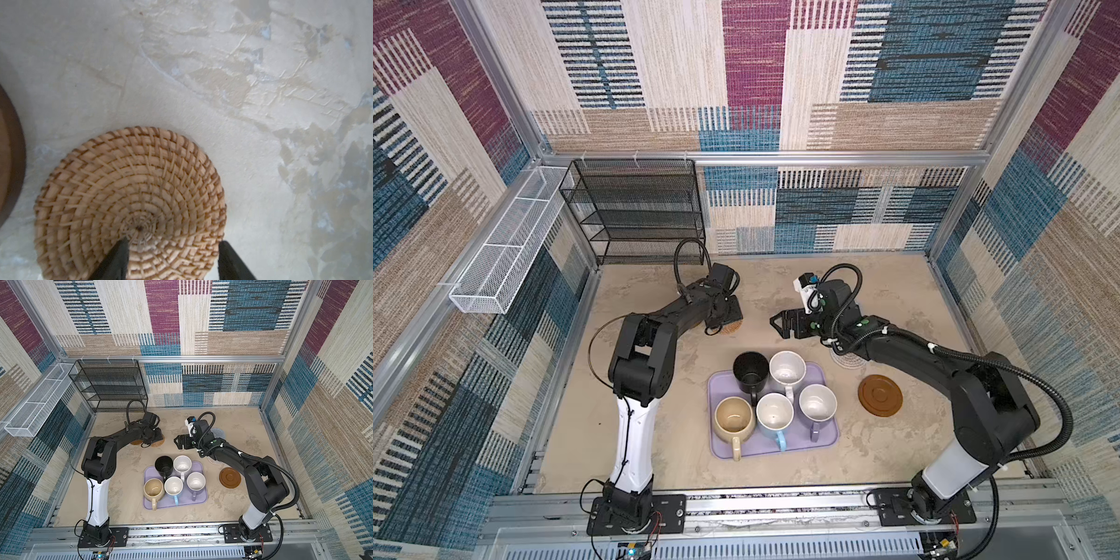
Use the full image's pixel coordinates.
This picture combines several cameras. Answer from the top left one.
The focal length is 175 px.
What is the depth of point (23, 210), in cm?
8.8
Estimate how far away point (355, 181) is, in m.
0.149
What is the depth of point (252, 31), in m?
0.113
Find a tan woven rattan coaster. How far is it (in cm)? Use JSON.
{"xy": [132, 190], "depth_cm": 9.6}
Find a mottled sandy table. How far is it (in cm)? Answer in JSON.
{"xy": [284, 68], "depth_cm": 12.1}
